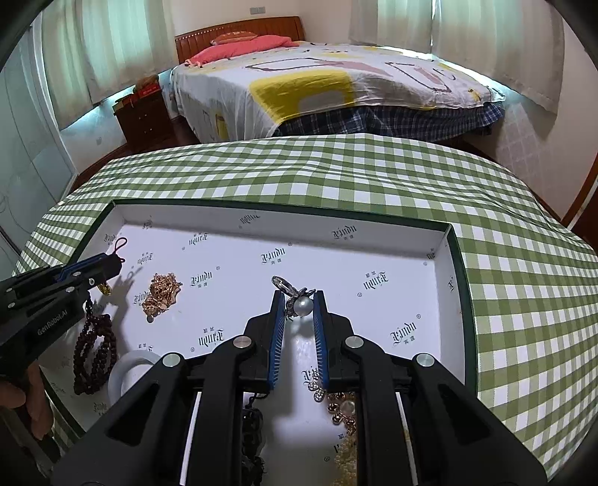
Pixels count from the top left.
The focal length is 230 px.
The actual distance between point (311,406) and point (123,290) is close to 183 mm.
By my estimate, point (421,165) is 280 mm from the camera.
Straight-line distance, point (421,165) to point (328,417): 314 mm.
Between point (303,216) and point (328,417), the nearer to the camera turns out to be point (328,417).
Between point (326,149) and point (212,429), the lens is nearest to point (212,429).
The distance between the lens and point (311,406) is 107 mm.
The estimated depth of point (123,290) from the camera is 162 mm.
The segment joining point (303,216) and point (326,149) has a length of 181 mm.
